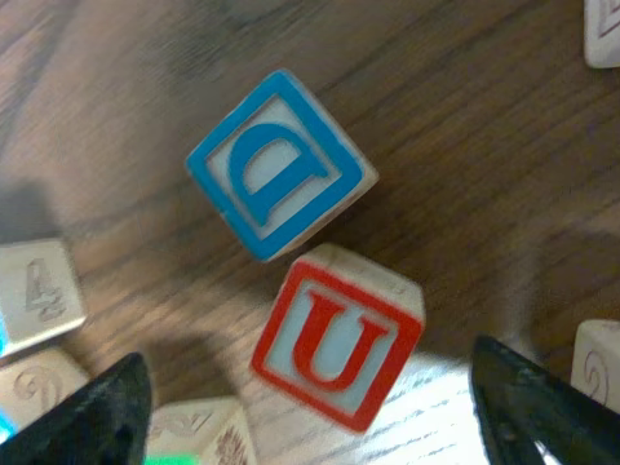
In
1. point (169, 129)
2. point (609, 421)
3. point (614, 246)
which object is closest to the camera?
point (609, 421)

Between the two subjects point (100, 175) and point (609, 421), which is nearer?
point (609, 421)

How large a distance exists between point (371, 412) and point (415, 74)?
0.274 feet

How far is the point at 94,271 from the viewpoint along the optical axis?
0.138m

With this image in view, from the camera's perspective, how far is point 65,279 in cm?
13.5

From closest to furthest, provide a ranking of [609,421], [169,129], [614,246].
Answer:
[609,421] → [614,246] → [169,129]

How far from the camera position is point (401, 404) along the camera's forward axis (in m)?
0.118

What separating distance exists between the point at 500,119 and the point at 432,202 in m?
0.026

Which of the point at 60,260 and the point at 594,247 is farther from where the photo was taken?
the point at 60,260

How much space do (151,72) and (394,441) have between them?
131mm

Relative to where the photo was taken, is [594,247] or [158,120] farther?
[158,120]

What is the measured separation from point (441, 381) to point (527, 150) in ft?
0.212

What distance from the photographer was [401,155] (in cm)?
11.2

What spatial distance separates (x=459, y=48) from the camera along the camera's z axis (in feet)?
0.350

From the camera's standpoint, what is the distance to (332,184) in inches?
3.39

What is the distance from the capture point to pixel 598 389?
0.092m

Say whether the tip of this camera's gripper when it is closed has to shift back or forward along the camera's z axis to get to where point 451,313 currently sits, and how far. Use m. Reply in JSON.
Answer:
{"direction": "forward", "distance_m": 0.018}

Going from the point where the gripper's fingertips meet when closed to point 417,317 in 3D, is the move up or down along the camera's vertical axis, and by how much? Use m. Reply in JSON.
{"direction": "up", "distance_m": 0.017}

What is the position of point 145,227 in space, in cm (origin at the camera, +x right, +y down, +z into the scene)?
(-5.2, -0.1, 13.2)

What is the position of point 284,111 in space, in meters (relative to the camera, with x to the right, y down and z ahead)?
(-0.005, -0.025, 0.088)

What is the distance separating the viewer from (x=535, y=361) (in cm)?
10.9

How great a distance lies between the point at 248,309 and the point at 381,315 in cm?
5.2

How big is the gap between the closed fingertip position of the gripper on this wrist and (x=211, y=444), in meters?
0.034

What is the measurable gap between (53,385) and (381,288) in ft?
0.364

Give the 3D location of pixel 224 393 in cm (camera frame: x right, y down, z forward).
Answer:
(-2.7, 5.0, 13.0)

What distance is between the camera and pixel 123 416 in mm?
82

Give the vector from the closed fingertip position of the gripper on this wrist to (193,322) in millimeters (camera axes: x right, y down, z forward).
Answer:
(-34, -6, 36)
